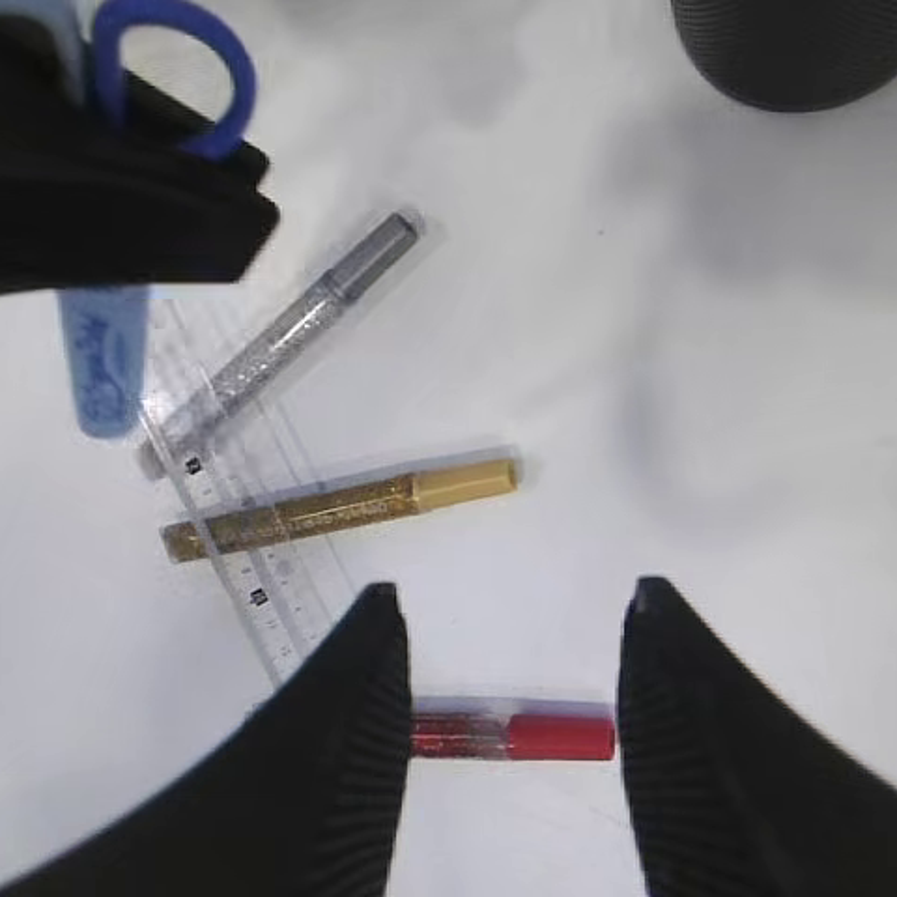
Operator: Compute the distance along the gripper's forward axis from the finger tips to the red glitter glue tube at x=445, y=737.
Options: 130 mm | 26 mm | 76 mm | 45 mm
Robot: 130 mm
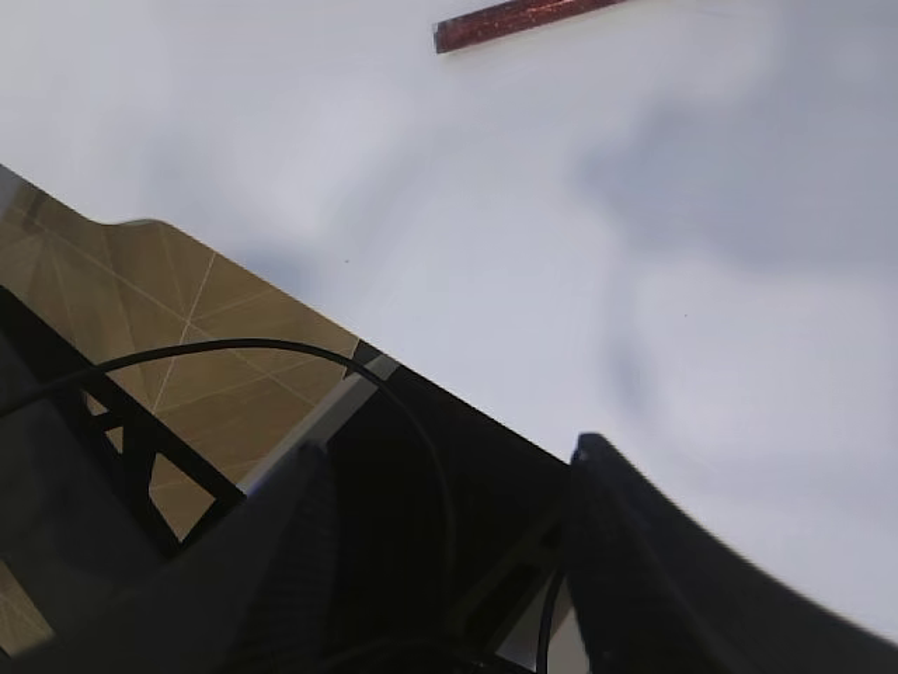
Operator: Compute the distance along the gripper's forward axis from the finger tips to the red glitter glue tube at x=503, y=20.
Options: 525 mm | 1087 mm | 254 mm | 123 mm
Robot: 254 mm
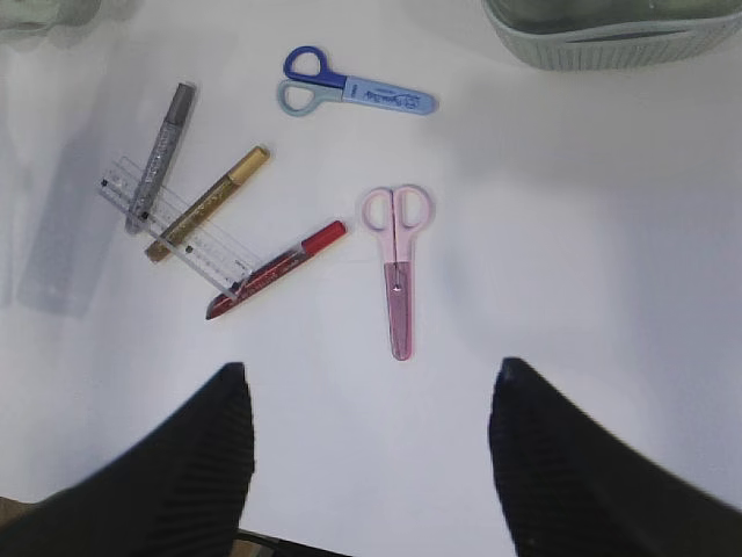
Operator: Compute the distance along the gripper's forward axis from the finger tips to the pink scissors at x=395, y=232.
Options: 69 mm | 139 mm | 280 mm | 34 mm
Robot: 280 mm
